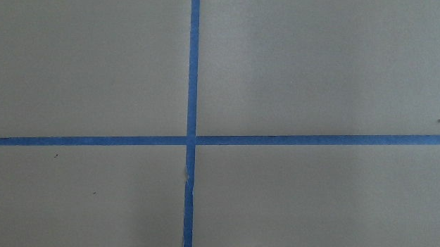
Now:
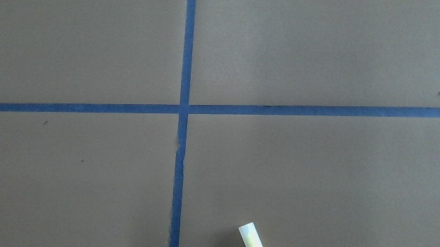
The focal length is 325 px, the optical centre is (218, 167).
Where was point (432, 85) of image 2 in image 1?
[431, 113]
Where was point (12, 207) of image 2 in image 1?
[27, 239]
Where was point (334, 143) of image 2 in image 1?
[338, 171]
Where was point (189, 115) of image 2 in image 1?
[197, 146]
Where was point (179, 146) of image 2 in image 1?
[187, 176]
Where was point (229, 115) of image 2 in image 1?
[235, 146]
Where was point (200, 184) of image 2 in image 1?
[210, 213]
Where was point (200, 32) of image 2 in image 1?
[205, 63]
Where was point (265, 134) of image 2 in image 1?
[271, 164]
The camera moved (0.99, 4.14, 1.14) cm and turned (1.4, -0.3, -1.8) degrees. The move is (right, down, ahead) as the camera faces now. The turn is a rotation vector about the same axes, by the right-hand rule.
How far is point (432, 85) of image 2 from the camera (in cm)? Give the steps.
In image 1: (431, 113)
Lens distortion: small
With the camera's turn undone = (431, 113) rotated by (-1.4, 0.3, 1.8) degrees = (434, 128)
Parallax in y = 128 - 85 = 43 px
Pixels from centre = 128 - 167 = -39 px
Depth = (focal length * move down - pixels from centre * move ahead) / parallax = (325 * 4.14 - (-39) * 1.14) / 43 = (1345.5 - (-44.46)) / 43 = 1389.96 / 43 = 32.3 cm
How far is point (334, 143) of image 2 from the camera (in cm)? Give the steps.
In image 1: (338, 171)
Lens distortion: small
With the camera's turn undone = (338, 171) rotated by (-1.4, 0.3, 1.8) degrees = (340, 183)
Parallax in y = 183 - 143 = 40 px
Pixels from centre = 183 - 167 = 16 px
Depth = (focal length * move down - pixels from centre * move ahead) / parallax = (325 * 4.14 - 16 * 1.14) / 40 = (1345.5 - 18.24) / 40 = 1327.26 / 40 = 33.2 cm
